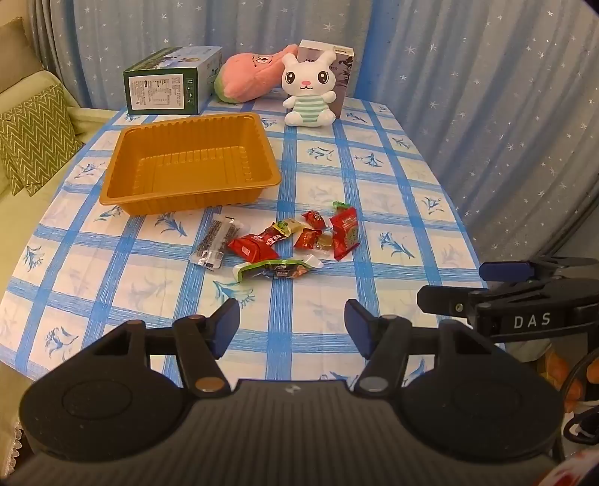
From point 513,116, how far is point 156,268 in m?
1.113

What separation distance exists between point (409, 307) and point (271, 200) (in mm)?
274

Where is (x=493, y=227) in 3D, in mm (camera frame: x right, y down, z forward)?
(938, -43, 1057)

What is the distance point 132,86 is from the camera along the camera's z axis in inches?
20.95

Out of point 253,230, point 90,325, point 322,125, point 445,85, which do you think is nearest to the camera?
point 90,325

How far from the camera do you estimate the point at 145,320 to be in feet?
0.984

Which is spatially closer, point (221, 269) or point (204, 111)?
point (221, 269)

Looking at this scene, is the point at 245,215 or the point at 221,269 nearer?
the point at 221,269

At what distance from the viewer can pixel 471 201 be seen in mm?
989

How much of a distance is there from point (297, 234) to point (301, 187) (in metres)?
0.109

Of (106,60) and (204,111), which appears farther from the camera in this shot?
(106,60)

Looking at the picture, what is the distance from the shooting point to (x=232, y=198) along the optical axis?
0.419 m

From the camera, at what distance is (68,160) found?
0.940 m

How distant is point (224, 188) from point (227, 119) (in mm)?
199

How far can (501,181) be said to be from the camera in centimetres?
87.0

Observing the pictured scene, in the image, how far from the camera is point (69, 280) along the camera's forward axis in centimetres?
30.6

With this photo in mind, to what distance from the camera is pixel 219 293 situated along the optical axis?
0.341 m

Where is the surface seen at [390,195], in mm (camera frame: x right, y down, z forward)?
(187, -79, 510)

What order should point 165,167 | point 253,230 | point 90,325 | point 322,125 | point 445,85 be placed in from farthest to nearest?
point 445,85 > point 322,125 > point 165,167 > point 253,230 > point 90,325

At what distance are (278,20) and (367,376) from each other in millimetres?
982

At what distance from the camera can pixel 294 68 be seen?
21.64 inches

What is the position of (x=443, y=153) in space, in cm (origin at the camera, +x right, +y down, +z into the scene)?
(52.6, -29.1, 84.4)

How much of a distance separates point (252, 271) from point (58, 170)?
1.189 m
